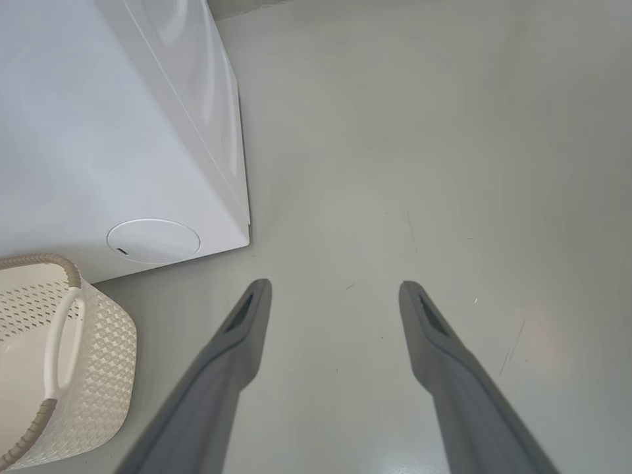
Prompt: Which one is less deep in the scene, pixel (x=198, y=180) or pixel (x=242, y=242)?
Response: Pixel (x=198, y=180)

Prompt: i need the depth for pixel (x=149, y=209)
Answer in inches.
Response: 14.1 inches

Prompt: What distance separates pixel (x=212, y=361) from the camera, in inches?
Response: 2.7 inches

